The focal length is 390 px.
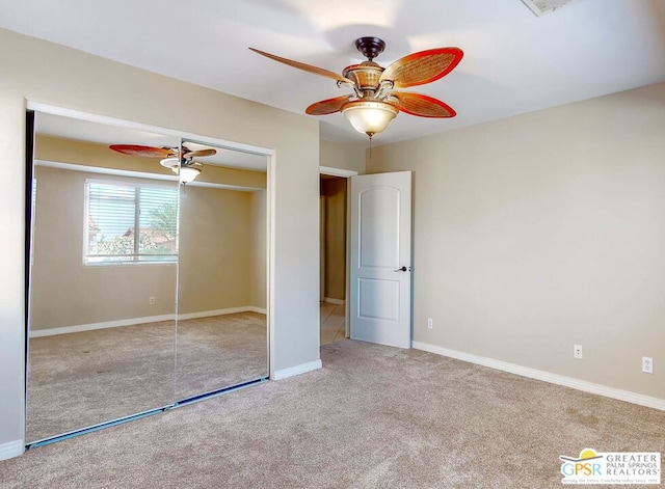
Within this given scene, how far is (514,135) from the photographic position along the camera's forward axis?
382 centimetres

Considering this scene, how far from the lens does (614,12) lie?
207 centimetres

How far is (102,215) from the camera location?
2.89m

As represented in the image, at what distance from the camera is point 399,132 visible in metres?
4.44

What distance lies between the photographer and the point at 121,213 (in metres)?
2.96

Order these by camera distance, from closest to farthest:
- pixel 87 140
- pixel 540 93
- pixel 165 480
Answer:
1. pixel 165 480
2. pixel 87 140
3. pixel 540 93

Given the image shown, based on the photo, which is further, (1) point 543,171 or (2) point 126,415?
(1) point 543,171

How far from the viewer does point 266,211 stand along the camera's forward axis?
3.64m

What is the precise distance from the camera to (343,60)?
8.65ft

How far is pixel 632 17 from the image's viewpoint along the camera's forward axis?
6.91 feet

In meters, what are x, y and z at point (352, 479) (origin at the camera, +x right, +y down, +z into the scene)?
(0.11, 1.26, 2.10)

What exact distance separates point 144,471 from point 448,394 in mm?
2296

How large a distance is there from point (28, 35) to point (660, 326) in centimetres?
481

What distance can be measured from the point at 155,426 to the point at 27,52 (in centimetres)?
252

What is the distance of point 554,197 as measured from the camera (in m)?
3.56

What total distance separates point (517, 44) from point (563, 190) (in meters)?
1.63

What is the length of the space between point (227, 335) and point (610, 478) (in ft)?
9.50

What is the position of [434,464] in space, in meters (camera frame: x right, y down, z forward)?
(0.59, 1.26, 2.24)

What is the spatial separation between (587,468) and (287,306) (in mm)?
2479

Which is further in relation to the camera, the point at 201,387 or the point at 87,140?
the point at 201,387

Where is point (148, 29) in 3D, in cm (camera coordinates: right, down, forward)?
(-108, -126, 229)

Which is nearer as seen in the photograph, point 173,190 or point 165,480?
point 165,480

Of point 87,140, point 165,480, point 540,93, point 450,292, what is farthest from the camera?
point 450,292
